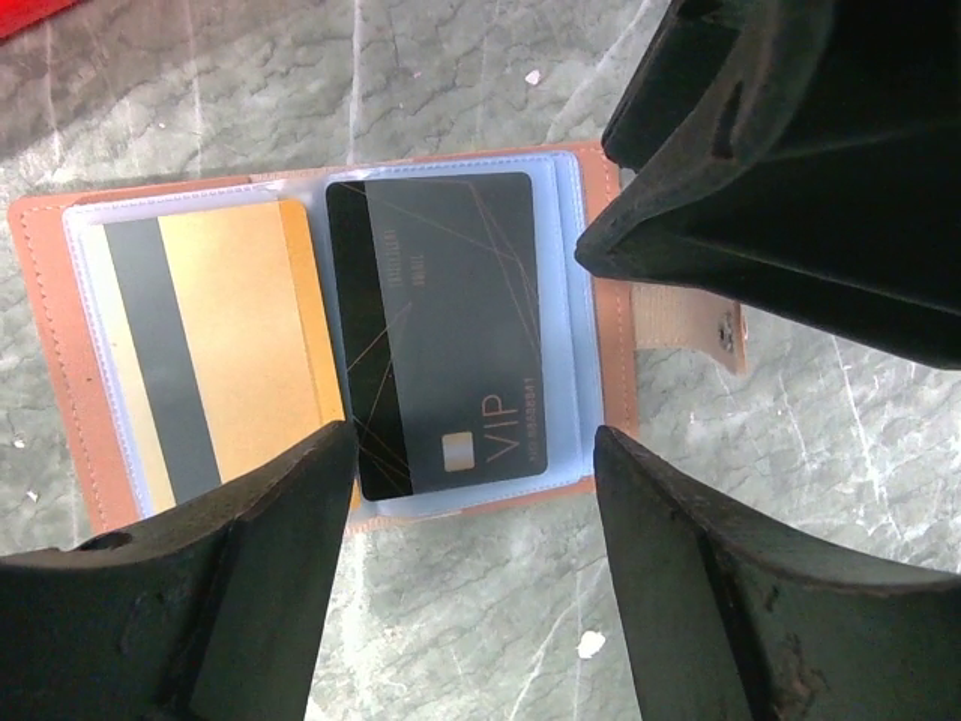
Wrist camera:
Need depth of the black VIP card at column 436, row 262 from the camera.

About 15.6 centimetres.

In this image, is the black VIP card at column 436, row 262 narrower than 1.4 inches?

No.

